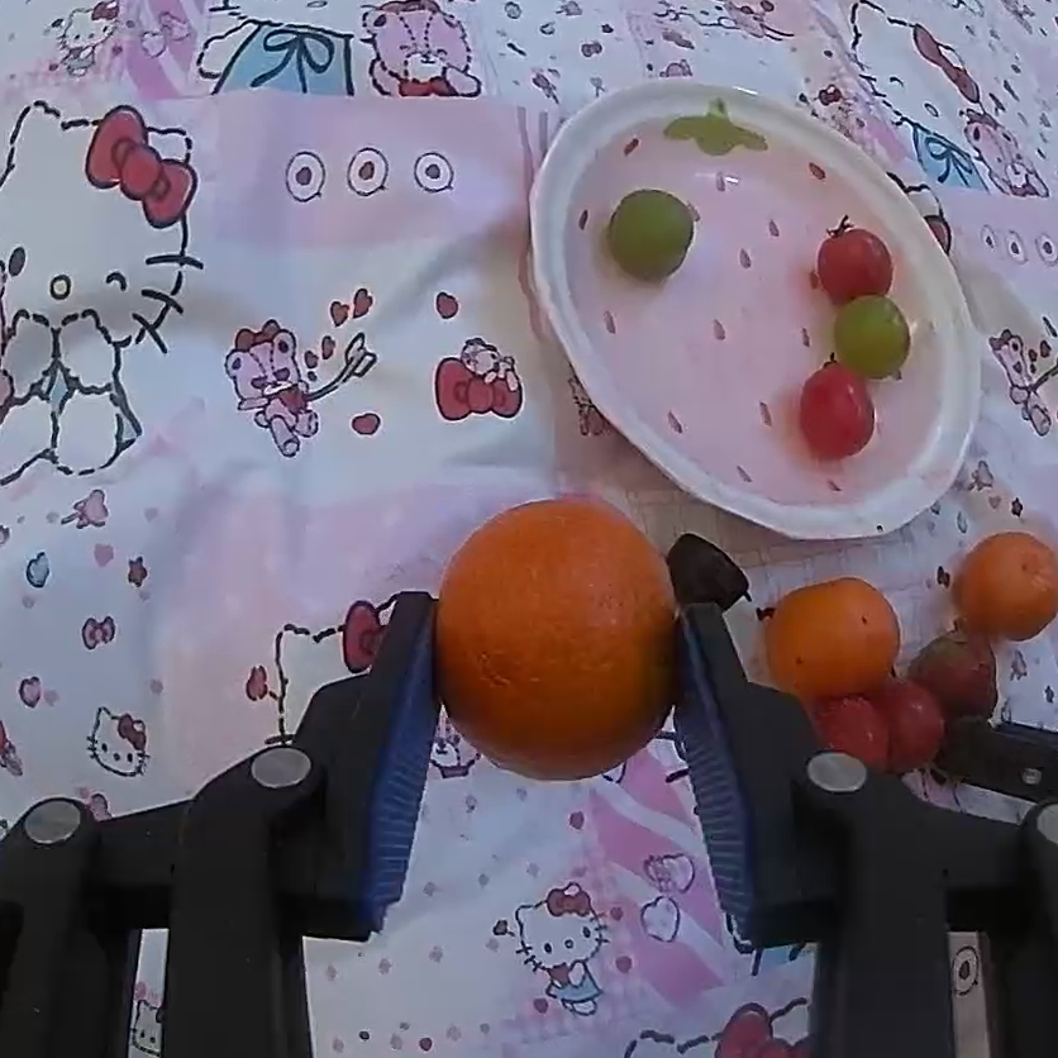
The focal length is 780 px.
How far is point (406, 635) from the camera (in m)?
0.105
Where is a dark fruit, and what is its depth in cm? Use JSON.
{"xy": [954, 667], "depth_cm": 23.8}
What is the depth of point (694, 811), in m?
0.205
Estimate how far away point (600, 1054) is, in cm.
15.4
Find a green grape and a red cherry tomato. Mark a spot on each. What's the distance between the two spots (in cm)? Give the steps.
Green grape: at (652, 228), depth ≈ 27.0 cm
Red cherry tomato: at (835, 410), depth ≈ 26.9 cm
Gap in the image plane ≈ 9.3 cm
Depth gap = 27.0 − 26.9 = 0.1 cm
Straight-line distance = √(gap in the image plane² + depth gap²) = √(9.3² + 0.1²) = 9.3 cm
